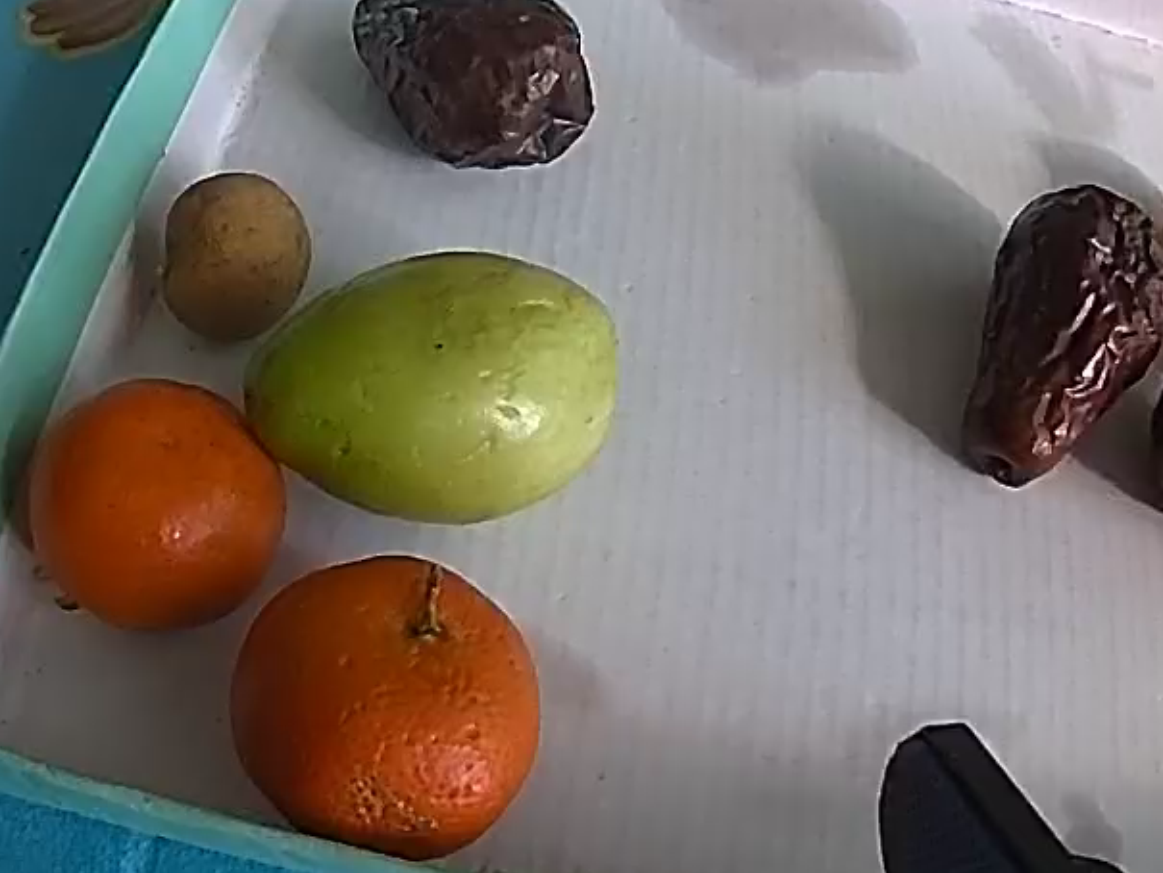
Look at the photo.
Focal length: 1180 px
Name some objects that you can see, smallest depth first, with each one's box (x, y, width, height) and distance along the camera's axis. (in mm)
1. orange fruit: [231, 556, 309, 304], 132 mm
2. orange fruit: [27, 379, 259, 250], 150 mm
3. green fruit: [244, 252, 373, 271], 156 mm
4. small brown fruit: [160, 173, 151, 169], 181 mm

